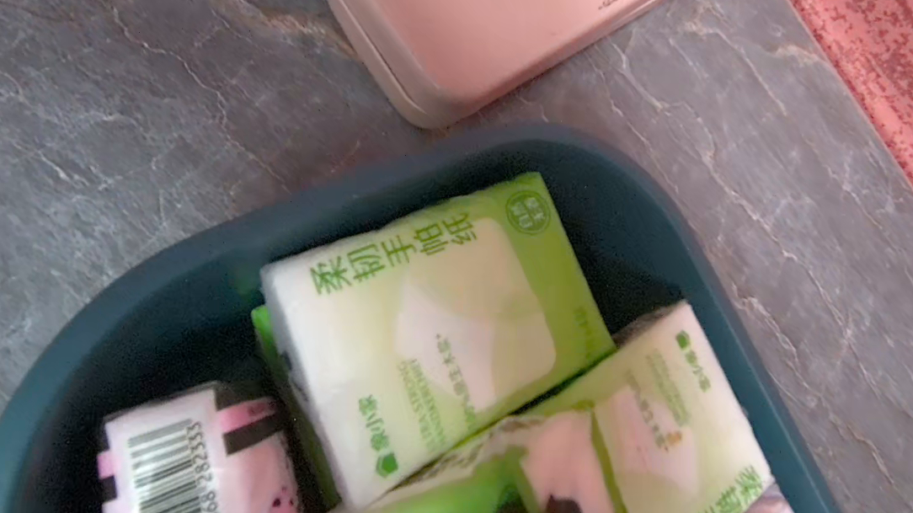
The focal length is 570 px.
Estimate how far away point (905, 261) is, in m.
0.323
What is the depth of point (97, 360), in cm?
10.0
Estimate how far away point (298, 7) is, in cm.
20.3
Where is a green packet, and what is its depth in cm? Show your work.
Pixel: (435, 317)
Edge pixels: (295, 394), (581, 272)
Apparent size = √((581 - 295)² + (394 - 272)²) = 311 px
True size ≈ 7.3 cm
Distance = focal length · true size / apparent size = 570 · 7.3 / 311 = 13.4 cm
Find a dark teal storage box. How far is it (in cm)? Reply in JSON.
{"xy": [159, 335], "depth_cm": 11.5}
